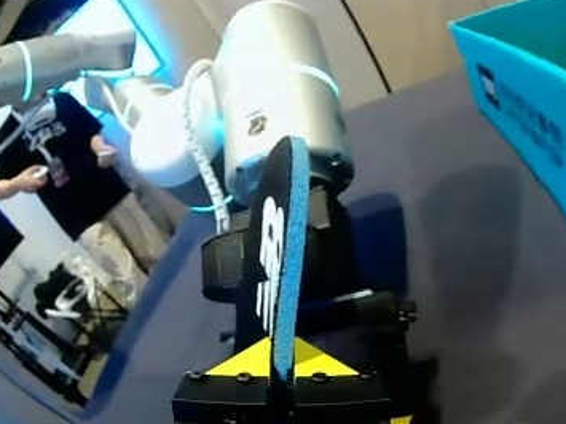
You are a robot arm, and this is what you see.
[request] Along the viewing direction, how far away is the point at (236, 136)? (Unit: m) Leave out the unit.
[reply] 0.23
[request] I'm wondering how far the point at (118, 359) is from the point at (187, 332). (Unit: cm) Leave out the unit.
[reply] 15
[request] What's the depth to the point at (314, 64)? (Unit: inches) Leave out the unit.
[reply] 10
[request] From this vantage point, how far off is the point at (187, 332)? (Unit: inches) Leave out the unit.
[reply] 16
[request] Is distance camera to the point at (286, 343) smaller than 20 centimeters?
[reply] Yes.
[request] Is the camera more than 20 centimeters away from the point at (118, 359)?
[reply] Yes.
